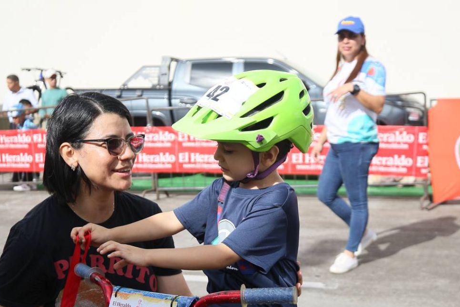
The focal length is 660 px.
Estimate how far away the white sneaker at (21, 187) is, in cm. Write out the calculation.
Edges: (12, 188), (30, 186)
Actual size parallel to the image plane ≈ 32.0 cm
Size in pixels = √((30 − 12)² + (188 − 186)²) = 18 px
Depth = focal length × actual size ÷ size in pixels = 660 × 32.0 ÷ 18 = 1173.3 cm
